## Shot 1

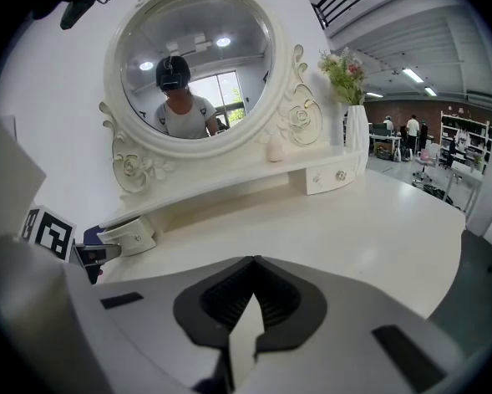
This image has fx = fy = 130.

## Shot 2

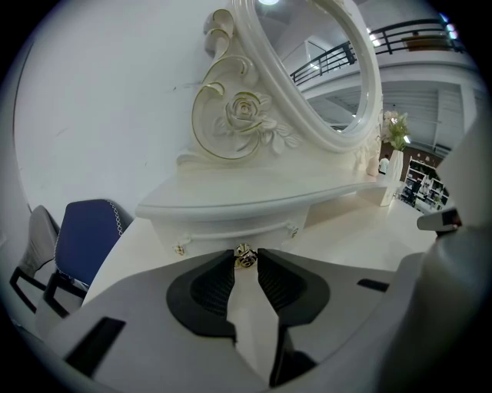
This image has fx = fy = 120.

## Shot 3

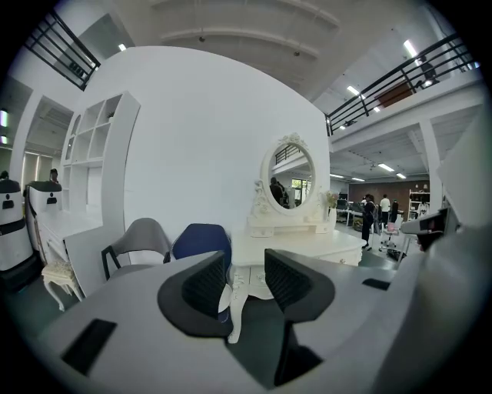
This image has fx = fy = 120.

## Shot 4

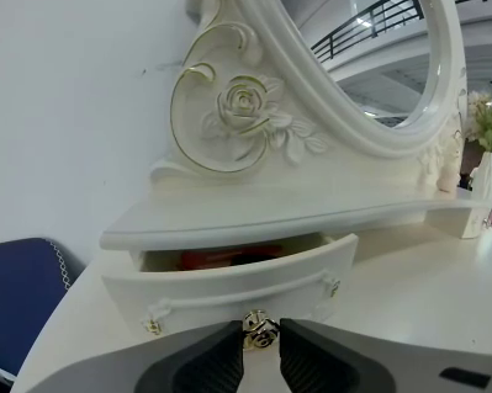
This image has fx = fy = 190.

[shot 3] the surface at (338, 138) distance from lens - 252.2 cm
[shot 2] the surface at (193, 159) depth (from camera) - 17.7 cm
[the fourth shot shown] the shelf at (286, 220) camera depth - 11.7 cm
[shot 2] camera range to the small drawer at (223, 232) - 10.2 cm
